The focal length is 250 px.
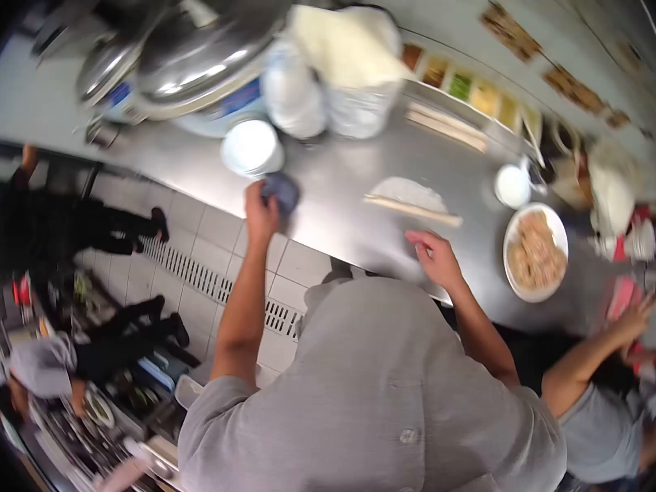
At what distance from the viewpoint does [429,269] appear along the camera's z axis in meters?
0.444

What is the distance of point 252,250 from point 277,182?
0.166m

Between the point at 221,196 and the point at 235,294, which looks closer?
the point at 235,294

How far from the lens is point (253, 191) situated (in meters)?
0.512

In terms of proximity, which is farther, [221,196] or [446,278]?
[221,196]

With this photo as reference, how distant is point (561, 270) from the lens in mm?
460

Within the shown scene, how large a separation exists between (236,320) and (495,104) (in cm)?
76.6

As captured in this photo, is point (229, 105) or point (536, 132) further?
point (536, 132)

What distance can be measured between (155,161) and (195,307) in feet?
3.736

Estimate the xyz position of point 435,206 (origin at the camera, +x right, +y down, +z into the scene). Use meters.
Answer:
(0.253, -0.093, 0.556)

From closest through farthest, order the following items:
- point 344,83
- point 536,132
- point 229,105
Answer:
point 344,83 < point 229,105 < point 536,132

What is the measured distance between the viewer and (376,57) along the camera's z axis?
0.277 meters

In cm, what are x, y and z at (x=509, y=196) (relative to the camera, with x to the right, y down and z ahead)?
(45.2, -12.5, 50.6)

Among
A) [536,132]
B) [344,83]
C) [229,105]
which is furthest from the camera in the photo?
[536,132]

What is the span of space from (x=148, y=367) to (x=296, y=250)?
124.6 cm

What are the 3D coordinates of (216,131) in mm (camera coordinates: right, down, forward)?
(-250, -251, 482)

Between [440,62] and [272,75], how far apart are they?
50.6 cm

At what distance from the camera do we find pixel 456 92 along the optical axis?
52.2cm

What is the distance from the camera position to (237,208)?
62.8cm

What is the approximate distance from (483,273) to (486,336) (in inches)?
11.68

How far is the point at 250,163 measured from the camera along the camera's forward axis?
465mm

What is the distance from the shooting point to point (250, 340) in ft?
1.314

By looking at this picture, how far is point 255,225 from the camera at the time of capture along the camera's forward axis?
0.493 m
